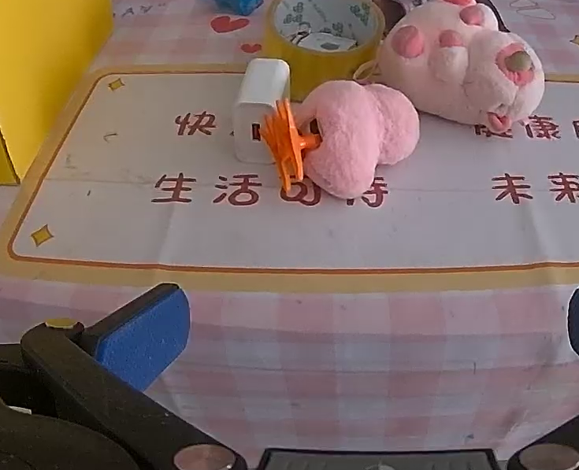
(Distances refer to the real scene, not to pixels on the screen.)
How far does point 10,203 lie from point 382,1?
12.73 inches

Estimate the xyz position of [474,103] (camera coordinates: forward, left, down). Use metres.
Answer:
(0.345, -0.114, -0.080)

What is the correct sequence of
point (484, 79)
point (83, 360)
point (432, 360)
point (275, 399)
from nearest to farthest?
point (83, 360) → point (432, 360) → point (275, 399) → point (484, 79)

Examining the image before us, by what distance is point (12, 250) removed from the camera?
308 mm

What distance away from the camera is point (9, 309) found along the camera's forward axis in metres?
0.288

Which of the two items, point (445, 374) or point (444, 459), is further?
point (445, 374)

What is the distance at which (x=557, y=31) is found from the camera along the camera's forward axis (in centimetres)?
47.7

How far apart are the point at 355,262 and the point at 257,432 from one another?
0.113m

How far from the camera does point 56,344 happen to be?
0.296 ft

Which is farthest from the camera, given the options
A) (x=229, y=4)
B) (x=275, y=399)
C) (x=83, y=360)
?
(x=229, y=4)

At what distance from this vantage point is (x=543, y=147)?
35.8cm

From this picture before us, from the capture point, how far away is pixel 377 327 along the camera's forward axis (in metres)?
0.270

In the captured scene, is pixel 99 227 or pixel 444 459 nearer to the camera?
pixel 444 459

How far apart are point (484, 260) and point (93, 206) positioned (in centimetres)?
22.0

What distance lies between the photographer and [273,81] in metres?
0.342

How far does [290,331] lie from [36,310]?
13.2 cm

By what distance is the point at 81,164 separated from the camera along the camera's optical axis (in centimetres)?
35.6

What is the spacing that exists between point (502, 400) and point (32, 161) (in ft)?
1.034

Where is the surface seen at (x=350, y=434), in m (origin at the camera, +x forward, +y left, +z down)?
(0.310, -0.031, 0.110)

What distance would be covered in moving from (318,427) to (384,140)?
0.163 meters

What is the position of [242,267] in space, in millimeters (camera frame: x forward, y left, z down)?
(299, 24, 17)

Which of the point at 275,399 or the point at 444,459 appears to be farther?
the point at 275,399

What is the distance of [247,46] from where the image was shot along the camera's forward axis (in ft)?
1.498
